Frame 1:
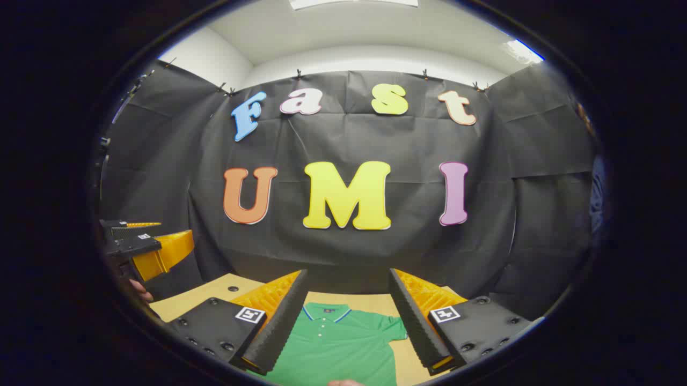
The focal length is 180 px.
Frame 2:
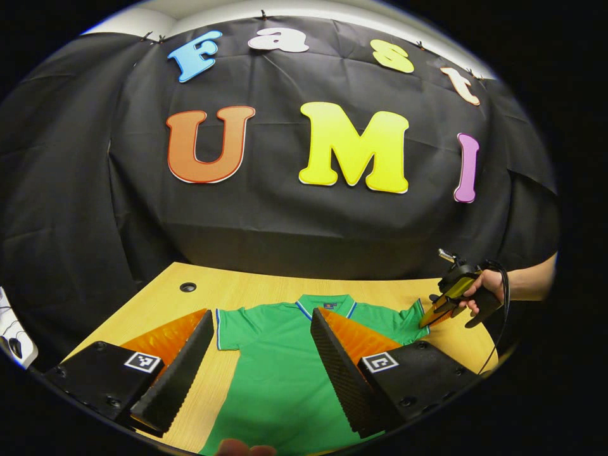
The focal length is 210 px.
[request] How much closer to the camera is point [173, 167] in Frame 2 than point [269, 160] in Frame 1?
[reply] 0.169 meters
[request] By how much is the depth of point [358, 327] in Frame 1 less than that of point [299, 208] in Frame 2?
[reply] 0.215 meters
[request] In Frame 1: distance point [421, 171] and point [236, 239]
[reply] 0.901 meters
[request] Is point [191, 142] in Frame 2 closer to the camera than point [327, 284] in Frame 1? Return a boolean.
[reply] true
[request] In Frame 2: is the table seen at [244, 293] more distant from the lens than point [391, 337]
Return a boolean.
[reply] true
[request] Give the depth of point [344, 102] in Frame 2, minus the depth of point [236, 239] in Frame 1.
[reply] -0.155 meters
